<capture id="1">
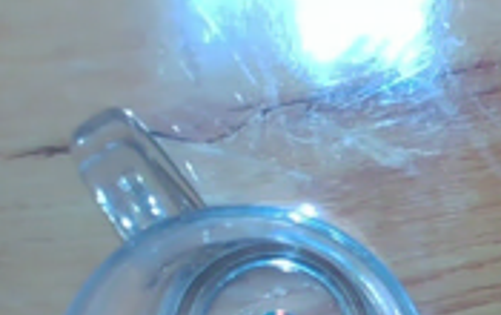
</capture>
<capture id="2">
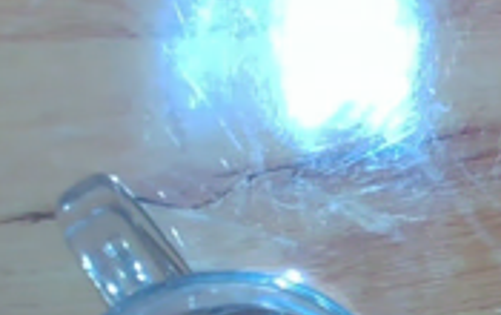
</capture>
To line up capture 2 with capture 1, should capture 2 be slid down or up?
up
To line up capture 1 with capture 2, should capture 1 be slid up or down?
down
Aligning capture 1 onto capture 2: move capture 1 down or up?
down
